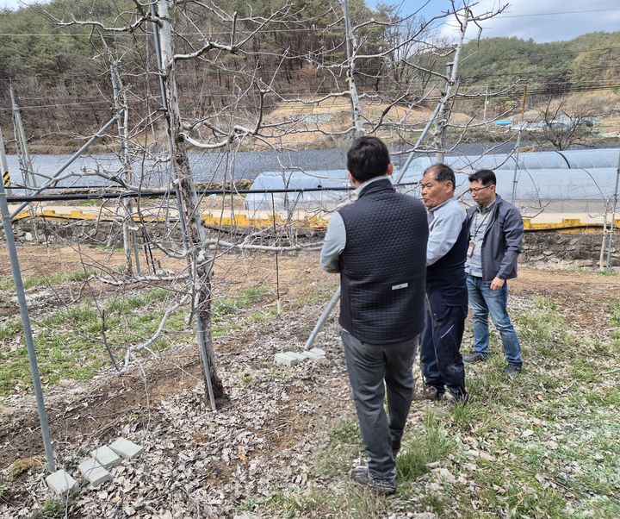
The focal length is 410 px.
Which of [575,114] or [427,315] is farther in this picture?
[575,114]

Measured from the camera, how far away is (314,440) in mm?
2975

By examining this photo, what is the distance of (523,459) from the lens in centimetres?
269

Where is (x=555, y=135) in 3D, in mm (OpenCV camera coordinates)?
(12296, -6181, 20422)

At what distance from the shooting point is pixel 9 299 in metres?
7.00

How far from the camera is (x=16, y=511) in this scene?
251 cm

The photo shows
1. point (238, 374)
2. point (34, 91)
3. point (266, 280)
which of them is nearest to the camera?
point (238, 374)

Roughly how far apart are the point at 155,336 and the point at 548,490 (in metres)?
2.50

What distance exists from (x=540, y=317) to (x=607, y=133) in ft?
86.2

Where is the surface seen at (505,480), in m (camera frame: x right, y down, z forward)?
(1.19, 1.35, 2.49)

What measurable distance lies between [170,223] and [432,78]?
384cm

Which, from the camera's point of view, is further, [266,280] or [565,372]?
[266,280]

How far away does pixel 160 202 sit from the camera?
338 cm

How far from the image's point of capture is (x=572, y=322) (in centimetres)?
527

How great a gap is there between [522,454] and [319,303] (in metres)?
3.97

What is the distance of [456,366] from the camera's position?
3127mm

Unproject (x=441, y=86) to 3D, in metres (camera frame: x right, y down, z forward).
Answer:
(1.57, -2.06, 4.88)

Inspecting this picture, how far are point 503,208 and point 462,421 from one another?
70.5 inches

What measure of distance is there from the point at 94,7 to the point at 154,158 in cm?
201

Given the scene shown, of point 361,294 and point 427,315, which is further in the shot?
point 427,315

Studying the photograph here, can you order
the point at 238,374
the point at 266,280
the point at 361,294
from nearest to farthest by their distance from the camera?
the point at 361,294, the point at 238,374, the point at 266,280

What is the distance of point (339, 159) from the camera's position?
16.4 feet

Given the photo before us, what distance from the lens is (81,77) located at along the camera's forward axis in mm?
10766
